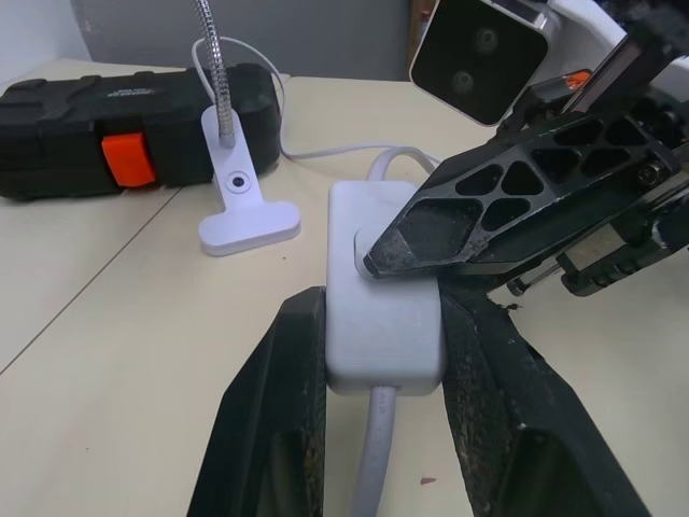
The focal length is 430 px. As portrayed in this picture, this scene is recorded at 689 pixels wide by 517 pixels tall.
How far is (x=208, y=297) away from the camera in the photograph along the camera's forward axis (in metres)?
0.269

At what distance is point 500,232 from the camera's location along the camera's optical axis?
3.58 inches

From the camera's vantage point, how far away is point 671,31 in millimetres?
94

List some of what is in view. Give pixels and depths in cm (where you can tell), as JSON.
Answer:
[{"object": "switch", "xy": [382, 298], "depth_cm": 8.5}, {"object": "cord", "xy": [371, 463]}]

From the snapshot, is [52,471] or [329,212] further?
[52,471]

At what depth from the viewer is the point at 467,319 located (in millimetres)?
77

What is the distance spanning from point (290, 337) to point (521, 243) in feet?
0.177

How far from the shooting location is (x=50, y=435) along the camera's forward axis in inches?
7.92

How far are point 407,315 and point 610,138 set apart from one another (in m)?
0.067

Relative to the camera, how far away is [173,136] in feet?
1.093

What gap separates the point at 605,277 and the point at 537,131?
4.7 cm

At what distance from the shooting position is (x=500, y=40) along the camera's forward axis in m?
0.139

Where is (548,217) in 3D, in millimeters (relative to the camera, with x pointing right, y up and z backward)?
(45, 10, -94)

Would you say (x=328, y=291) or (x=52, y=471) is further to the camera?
(x=52, y=471)

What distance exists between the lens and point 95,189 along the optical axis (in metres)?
0.348

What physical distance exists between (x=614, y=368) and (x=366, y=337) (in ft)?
0.656

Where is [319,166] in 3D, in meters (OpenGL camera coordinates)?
(-0.023, 0.086, -0.388)

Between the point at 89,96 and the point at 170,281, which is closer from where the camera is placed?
the point at 170,281
